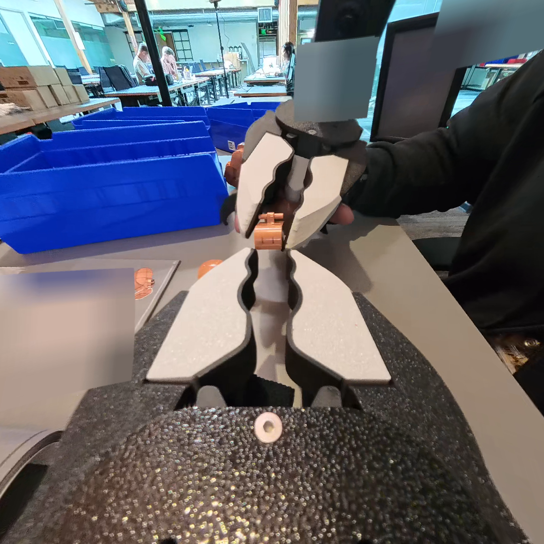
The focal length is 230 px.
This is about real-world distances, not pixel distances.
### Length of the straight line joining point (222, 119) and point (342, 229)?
about 71.2 centimetres

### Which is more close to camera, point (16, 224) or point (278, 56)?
point (16, 224)

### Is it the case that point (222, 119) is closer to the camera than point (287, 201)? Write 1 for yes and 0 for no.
0

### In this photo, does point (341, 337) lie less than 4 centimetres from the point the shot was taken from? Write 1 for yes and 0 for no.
0

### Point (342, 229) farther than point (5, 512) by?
about 20.3 centimetres

